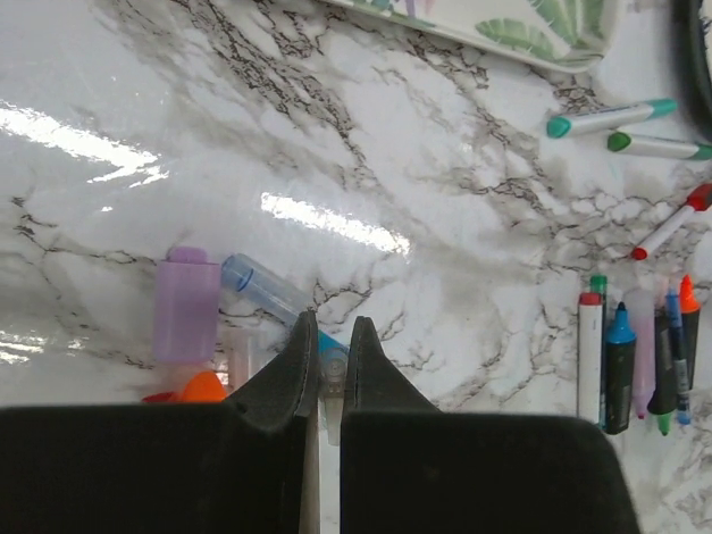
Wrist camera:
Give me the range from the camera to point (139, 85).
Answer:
16.8 cm.
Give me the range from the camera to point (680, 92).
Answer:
32.8 cm.
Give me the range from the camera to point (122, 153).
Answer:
16.8 cm.
